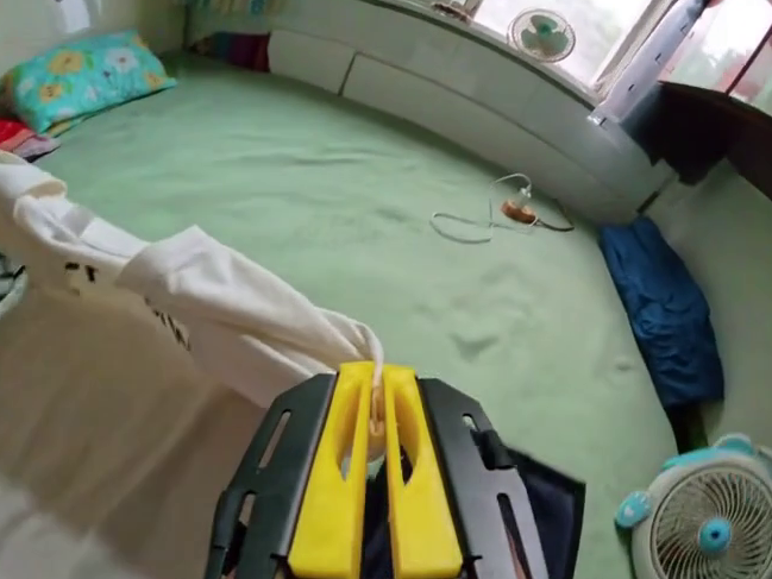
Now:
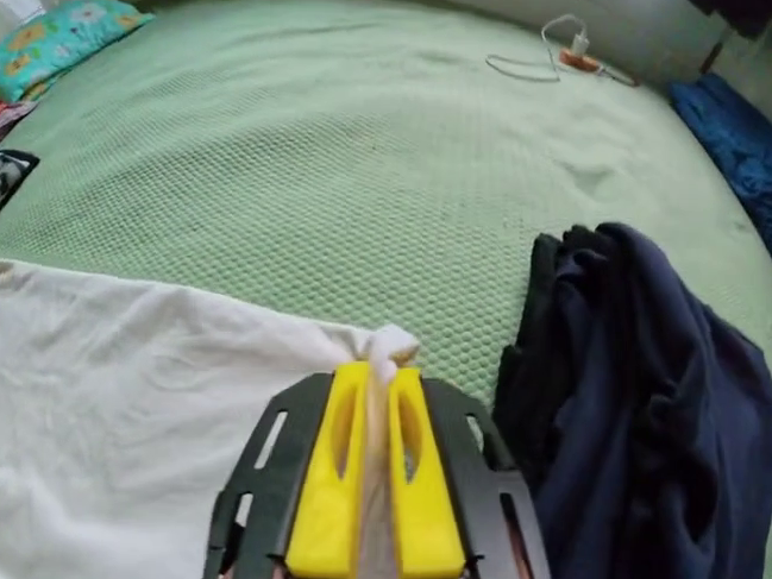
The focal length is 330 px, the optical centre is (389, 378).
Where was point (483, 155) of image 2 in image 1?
[399, 331]
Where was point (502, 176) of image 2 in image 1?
[407, 352]
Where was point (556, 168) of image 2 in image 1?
[453, 340]
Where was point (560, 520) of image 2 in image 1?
[379, 576]
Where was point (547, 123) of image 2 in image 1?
[462, 292]
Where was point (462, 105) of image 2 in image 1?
[397, 276]
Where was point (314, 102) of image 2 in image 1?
[289, 266]
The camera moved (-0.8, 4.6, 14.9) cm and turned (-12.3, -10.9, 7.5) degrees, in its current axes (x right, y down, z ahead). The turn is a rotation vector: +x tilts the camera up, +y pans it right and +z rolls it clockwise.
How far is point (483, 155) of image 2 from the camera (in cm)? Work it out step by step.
Match in image 1: (399, 331)
Lens distortion: too large to triangulate
Depth ≈ 26.2 cm
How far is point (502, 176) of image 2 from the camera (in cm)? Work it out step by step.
Match in image 1: (407, 352)
Lens distortion: too large to triangulate
Depth ≈ 25.3 cm
